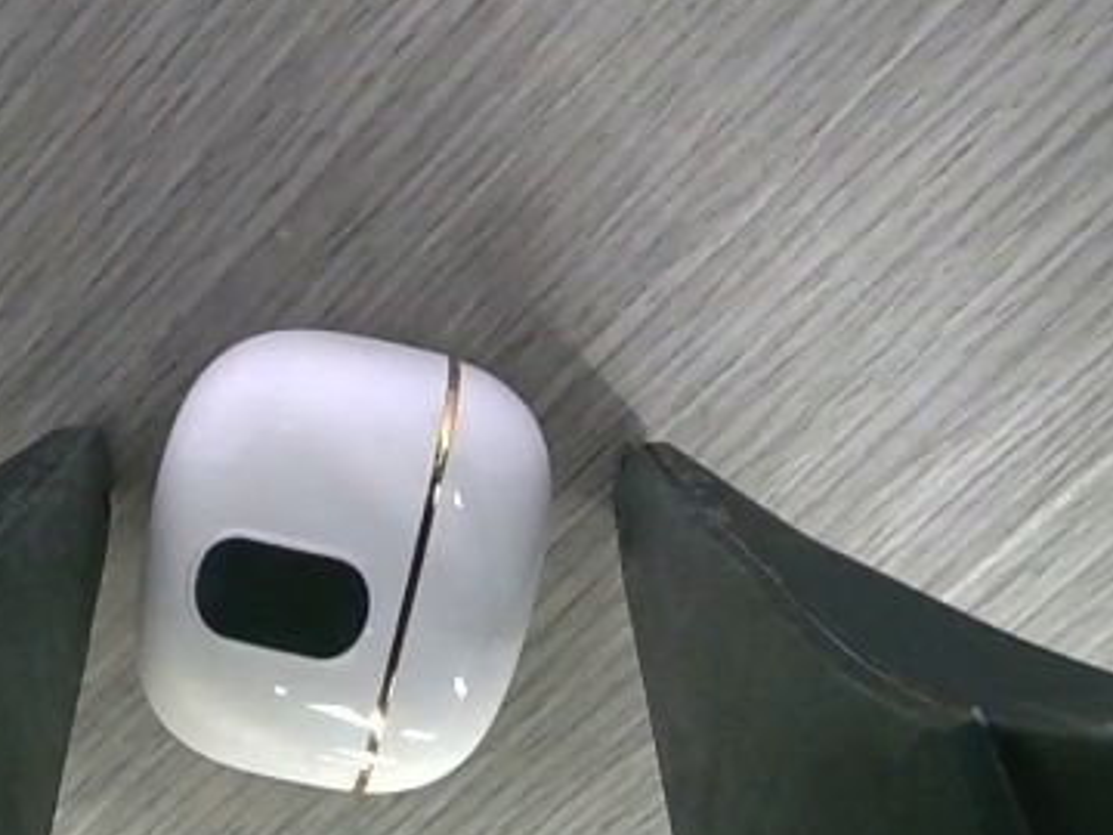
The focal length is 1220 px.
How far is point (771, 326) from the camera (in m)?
0.148
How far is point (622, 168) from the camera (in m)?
0.143
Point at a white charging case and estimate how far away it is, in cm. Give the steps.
Location: (350, 487)
Edge pixels: (297, 779), (384, 345)
Size in pixels = sqrt((384 - 297)^2 + (779 - 345)^2) = 443 px
Real size: about 5.0 cm
Depth = focal length * real size / size in pixels = 1220 * 5.0 / 443 = 13.8 cm
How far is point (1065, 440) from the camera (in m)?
0.150
